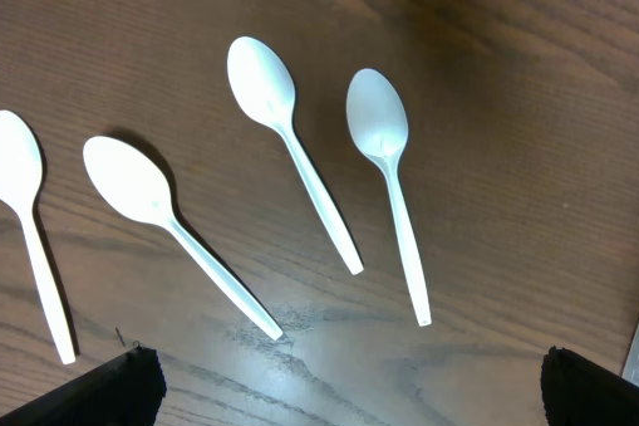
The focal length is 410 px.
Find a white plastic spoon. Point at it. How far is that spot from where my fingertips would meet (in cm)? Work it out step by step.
Where the fingertips would meet: at (342, 371), depth ≈ 9.5 cm
White plastic spoon: at (127, 177), depth ≈ 25.6 cm
Forward = object depth − fingertip depth = 25.6 − 9.5 = 16.1 cm
Right of the fingertips ≈ -13.8 cm
Down from the fingertips ≈ -6.5 cm
Total distance = √(forward² + right² + down²) = √(16.1² + (-13.8)² + (-6.5)²) = 22.2 cm
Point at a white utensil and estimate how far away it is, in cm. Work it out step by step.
Pixel: (261, 82)
Edge pixels: (238, 38), (355, 272)
Apparent size = √((355 − 238)² + (272 − 38)²) = 262 px
True size ≈ 16.8 cm
Distance = focal length × true size / apparent size = 410 × 16.8 / 262 = 26.3 cm
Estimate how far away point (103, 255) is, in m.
0.265
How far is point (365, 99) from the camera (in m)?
0.261
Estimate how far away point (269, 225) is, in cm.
26.4
